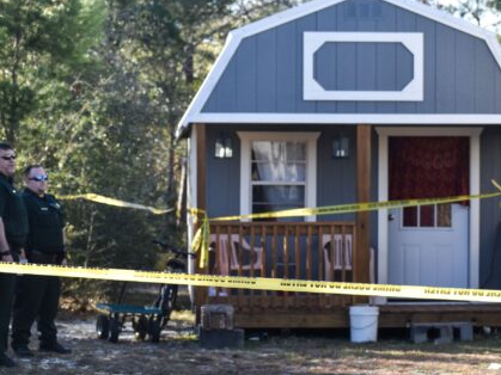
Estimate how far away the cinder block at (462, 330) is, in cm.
1345.3
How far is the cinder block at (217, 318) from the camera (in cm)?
1221.9
